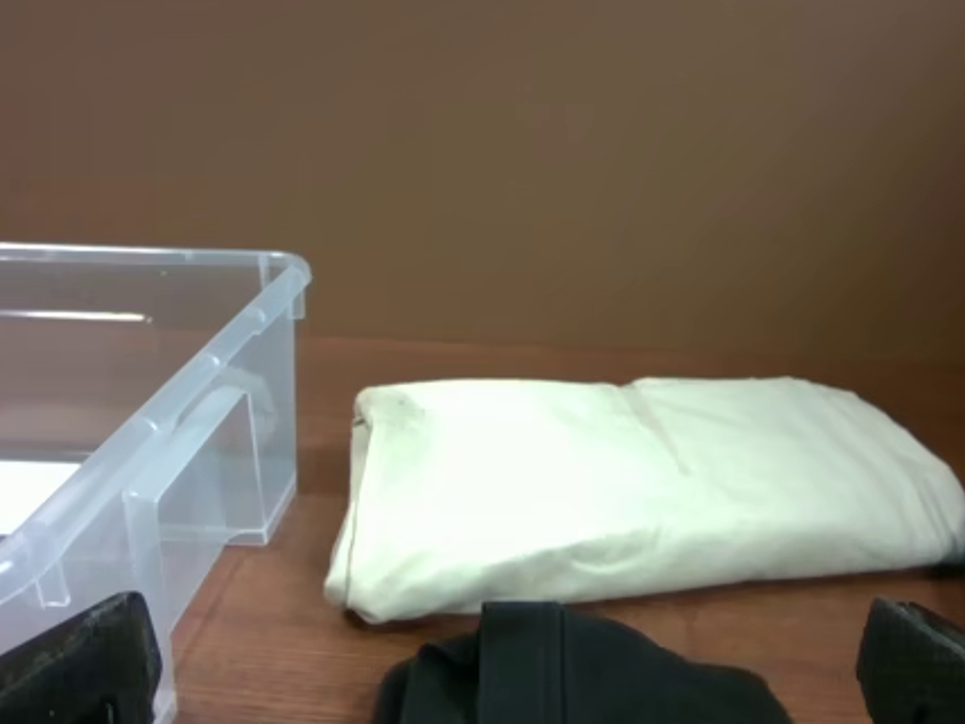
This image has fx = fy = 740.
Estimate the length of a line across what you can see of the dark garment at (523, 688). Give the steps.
True size ≈ 14.8 cm
Opposite edges: (383, 688), (767, 688)
Apparent size = 767 − 383 = 384 px
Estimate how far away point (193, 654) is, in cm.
32.1
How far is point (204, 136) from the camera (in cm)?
57.0
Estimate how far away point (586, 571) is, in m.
0.35
